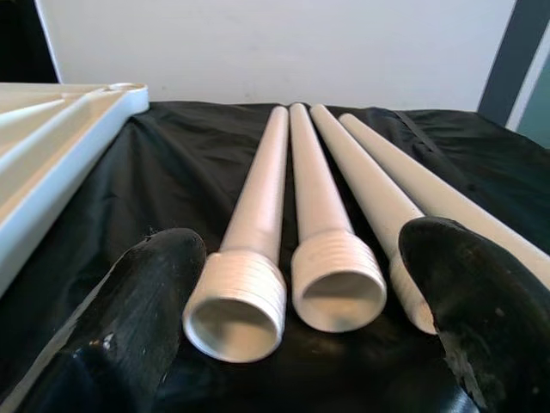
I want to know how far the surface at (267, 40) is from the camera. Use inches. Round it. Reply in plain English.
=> The distance between the lens and the surface at (267, 40) is 24 inches.
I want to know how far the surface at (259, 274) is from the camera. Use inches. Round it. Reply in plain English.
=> The distance between the lens and the surface at (259, 274) is 6 inches.
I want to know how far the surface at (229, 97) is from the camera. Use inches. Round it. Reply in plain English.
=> The distance between the lens and the surface at (229, 97) is 25 inches.
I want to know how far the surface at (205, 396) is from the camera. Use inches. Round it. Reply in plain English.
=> The distance between the lens and the surface at (205, 396) is 5 inches.
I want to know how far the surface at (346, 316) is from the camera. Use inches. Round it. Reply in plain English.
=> The distance between the lens and the surface at (346, 316) is 6 inches.
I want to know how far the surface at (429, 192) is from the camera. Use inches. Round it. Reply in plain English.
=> The distance between the lens and the surface at (429, 192) is 9 inches.
